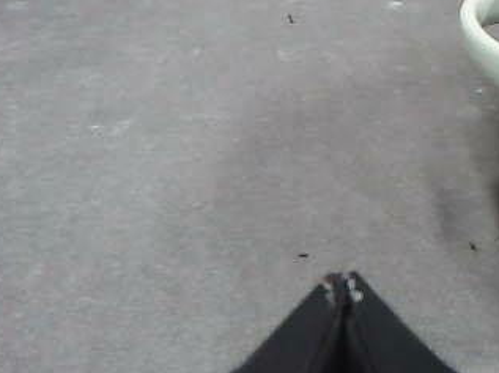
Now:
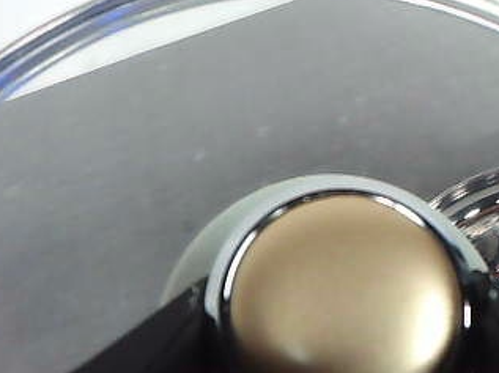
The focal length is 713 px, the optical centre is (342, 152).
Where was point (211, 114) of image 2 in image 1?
out of view
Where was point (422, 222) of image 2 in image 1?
moved
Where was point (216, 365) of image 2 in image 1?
on the gripper
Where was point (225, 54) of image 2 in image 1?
out of view
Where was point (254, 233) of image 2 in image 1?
moved
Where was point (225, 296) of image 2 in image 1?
moved
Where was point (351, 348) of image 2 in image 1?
out of view
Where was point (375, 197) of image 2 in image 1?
moved
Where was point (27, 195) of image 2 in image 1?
out of view
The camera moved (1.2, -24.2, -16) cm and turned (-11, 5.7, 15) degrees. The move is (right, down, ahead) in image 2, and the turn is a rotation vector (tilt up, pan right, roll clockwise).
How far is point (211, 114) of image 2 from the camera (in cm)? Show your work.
Match in image 1: out of view, so can't triangulate
Depth by eye ≈ 73.9 cm
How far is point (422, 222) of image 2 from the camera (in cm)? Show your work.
Match in image 1: it moved, so can't triangulate
Depth by eye ≈ 11.6 cm
